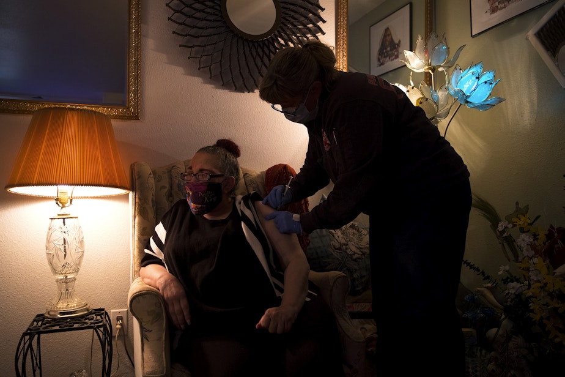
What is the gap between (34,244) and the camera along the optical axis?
1976mm

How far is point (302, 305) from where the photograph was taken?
1420mm

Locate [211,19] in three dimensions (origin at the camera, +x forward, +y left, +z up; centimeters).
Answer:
(223, 35, 83)

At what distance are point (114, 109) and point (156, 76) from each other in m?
0.26

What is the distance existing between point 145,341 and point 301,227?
1.89 feet

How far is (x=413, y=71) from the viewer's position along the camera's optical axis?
8.73ft

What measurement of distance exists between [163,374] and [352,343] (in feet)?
1.94

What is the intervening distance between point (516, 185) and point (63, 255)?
203cm

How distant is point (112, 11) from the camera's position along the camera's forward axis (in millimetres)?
2096

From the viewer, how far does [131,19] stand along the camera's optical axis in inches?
83.3

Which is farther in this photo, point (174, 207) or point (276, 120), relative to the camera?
point (276, 120)

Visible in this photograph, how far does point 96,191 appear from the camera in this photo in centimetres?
190

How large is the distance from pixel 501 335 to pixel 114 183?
156cm

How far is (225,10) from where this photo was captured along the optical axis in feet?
7.36

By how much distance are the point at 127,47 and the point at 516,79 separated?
185 cm

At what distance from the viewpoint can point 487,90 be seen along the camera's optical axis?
6.64 ft

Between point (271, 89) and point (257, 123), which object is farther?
point (257, 123)

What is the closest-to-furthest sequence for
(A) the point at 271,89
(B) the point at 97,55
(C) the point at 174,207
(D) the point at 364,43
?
1. (A) the point at 271,89
2. (C) the point at 174,207
3. (B) the point at 97,55
4. (D) the point at 364,43

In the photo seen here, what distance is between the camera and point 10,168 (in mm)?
1940

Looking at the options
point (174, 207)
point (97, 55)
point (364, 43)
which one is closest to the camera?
point (174, 207)

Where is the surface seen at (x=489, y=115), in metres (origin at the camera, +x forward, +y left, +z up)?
(2.30, -1.05, 0.37)

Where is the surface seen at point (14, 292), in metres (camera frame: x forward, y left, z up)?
(1.94, 1.15, -0.45)

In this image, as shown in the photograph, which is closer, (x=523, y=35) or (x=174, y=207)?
(x=174, y=207)
